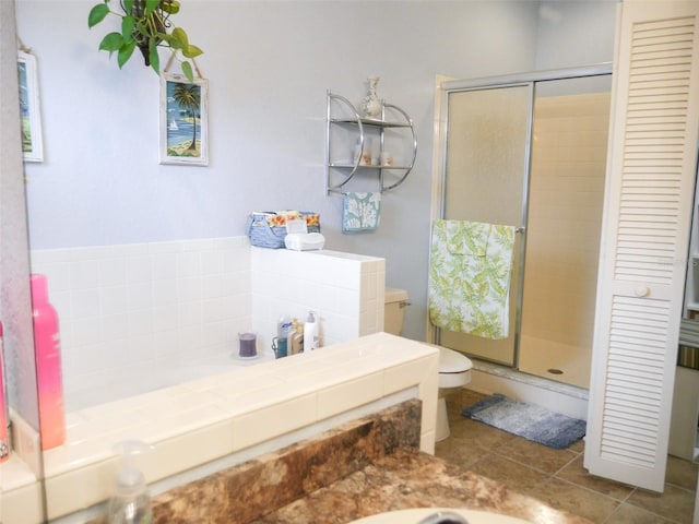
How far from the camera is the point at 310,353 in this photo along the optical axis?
3.91 ft

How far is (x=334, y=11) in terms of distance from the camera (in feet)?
9.70

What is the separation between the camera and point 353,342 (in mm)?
1263

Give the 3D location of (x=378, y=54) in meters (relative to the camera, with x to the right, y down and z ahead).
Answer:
(0.16, -1.16, 3.21)

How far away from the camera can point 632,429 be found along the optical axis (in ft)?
7.98

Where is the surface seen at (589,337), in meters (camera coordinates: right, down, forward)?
(1.63, 0.52, 3.93)

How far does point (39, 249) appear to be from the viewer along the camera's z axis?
2096 millimetres

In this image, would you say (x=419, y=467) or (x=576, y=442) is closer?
(x=419, y=467)

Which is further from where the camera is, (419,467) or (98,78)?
(98,78)

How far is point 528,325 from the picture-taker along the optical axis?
4.18 meters

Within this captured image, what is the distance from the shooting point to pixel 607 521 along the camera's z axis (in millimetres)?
2262

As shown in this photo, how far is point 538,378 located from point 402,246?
112cm

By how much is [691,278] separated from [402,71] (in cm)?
187

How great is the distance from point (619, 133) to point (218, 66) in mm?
1709

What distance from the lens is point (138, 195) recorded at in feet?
7.69

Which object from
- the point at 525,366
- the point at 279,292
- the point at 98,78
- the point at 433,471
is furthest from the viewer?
the point at 525,366

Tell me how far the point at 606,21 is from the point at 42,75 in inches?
139

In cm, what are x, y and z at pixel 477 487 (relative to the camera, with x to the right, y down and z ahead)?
(22, 38, 98)

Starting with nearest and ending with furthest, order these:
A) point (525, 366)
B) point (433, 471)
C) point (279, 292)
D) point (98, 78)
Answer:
1. point (433, 471)
2. point (98, 78)
3. point (279, 292)
4. point (525, 366)

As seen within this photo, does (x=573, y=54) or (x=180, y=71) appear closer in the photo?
(x=180, y=71)

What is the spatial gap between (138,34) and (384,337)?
61.4 inches

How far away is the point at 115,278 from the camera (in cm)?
231

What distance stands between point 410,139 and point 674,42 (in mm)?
1539
